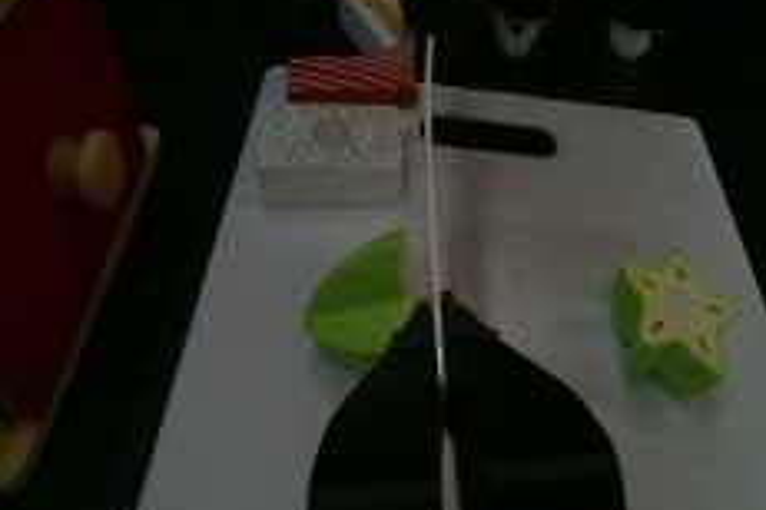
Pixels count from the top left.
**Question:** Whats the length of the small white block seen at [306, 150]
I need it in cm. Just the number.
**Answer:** 7.6

